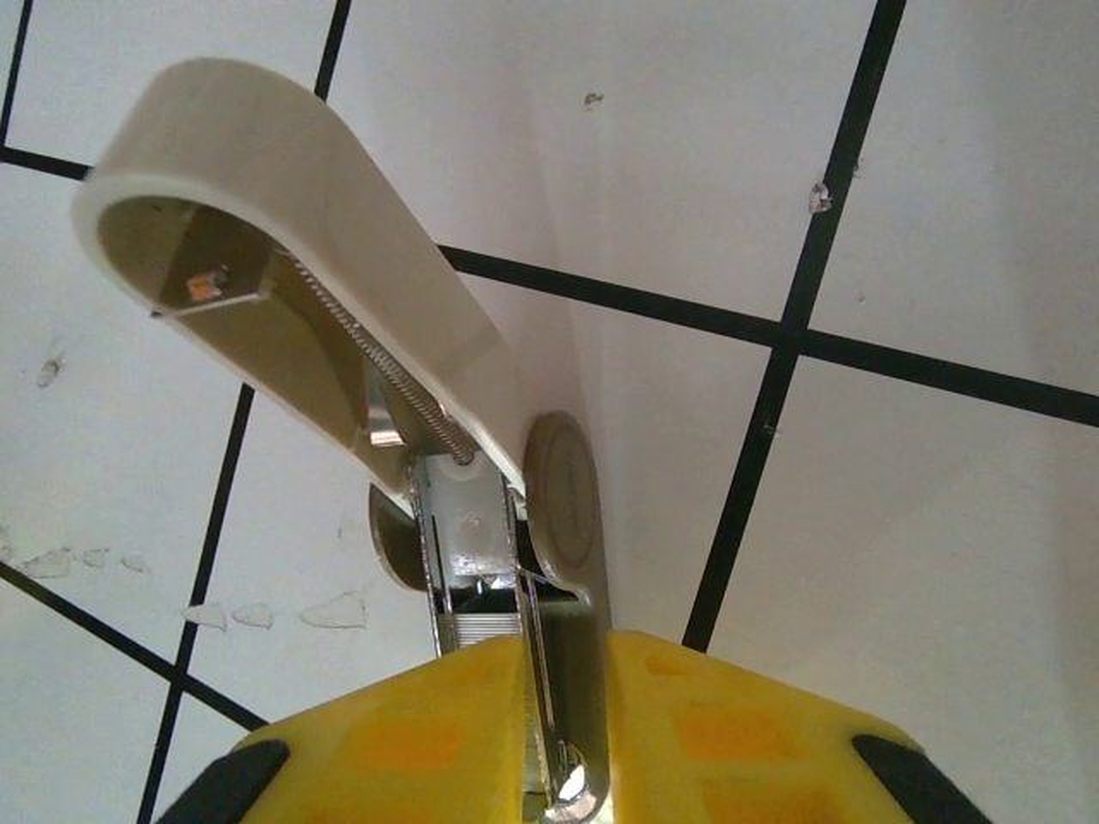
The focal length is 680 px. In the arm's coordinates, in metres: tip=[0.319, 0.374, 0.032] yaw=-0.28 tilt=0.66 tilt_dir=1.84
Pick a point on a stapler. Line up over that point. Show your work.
Stapler: pixel (327, 241)
Going straight down, the gripper lands at: (577, 659)
Gap right in the image ≈ -0.005 m
Gap up in the image ≈ 0.047 m
Image right, in the arm's axes = (cos(yaw), sin(yaw)) = (cos(-0.28), sin(-0.28)) = (0.961, -0.276)
Image up, in the arm's axes = (-sin(yaw), cos(yaw)) = (0.276, 0.961)
Move = gap right × image right + gap up × image up = -0.005 × (0.961, -0.276) + 0.047 × (0.276, 0.961) = (0.008, 0.047) m
Target = tip + move = (0.319, 0.374) + (0.008, 0.047) = (0.327, 0.421) m
Length of the move = √(0.008² + 0.047²) = 0.048 m
Lined up before the move (within 0.02 m)? 0.048 ≥ 0.02, so no
